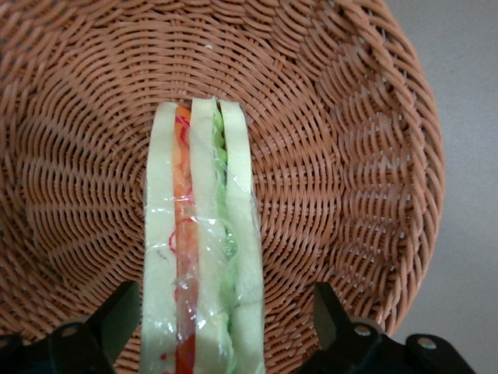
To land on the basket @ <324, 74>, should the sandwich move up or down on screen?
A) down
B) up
B
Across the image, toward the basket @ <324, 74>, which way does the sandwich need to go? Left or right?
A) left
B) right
B
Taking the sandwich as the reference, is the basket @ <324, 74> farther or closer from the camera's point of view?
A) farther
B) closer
A
